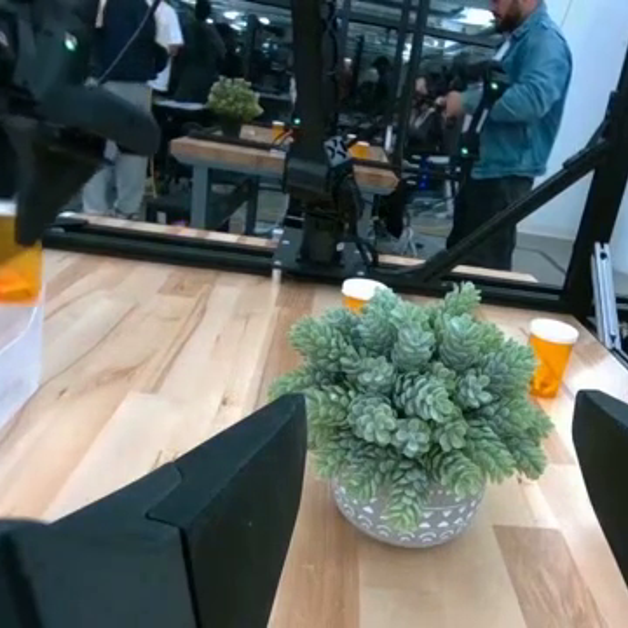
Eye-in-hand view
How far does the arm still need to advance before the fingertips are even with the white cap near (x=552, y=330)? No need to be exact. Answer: 16in
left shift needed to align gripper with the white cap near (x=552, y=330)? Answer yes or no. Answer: no
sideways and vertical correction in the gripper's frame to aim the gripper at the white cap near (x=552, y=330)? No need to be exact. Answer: 5in right; 5in down
